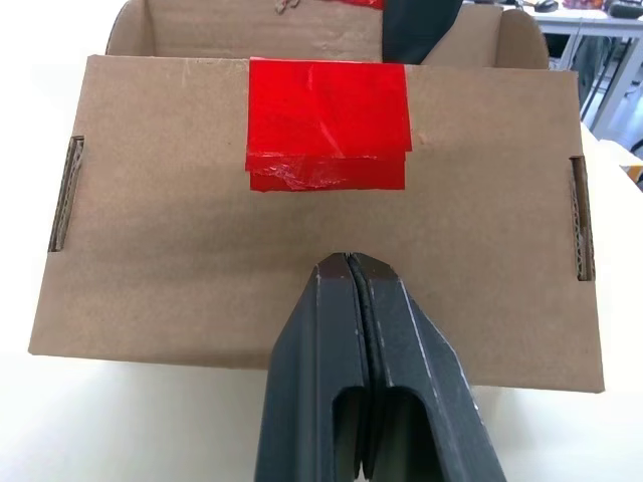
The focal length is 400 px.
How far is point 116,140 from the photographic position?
0.11 m

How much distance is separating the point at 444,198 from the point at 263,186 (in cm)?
5.0

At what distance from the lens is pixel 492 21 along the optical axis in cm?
19.4

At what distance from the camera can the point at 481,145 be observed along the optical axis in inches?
4.50

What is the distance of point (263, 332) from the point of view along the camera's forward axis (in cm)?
9.9

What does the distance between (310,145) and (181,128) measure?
1.47 inches

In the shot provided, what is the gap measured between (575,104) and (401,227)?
0.07m

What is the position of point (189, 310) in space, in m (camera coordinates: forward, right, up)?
(0.100, -0.033, -0.017)

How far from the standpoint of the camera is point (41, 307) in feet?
0.34

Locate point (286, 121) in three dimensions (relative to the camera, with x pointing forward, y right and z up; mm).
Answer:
(115, -10, 36)

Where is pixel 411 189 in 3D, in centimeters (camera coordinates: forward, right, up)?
(11.1, 2.5, 1.5)

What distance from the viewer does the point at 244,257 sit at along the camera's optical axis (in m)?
0.10

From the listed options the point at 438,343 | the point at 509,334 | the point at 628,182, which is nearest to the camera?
the point at 438,343

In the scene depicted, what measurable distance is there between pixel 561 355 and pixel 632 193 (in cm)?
18.1

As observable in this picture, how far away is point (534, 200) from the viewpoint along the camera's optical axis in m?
0.11

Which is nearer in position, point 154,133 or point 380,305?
point 380,305

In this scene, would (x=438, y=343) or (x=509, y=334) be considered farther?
(x=509, y=334)

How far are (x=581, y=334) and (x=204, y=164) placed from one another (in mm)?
110

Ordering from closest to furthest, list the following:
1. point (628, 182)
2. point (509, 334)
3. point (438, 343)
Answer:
1. point (438, 343)
2. point (509, 334)
3. point (628, 182)

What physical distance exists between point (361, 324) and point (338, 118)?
69 millimetres

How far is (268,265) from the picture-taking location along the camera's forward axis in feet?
0.34

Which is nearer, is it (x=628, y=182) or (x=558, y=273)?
(x=558, y=273)

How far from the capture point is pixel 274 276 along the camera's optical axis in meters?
0.10
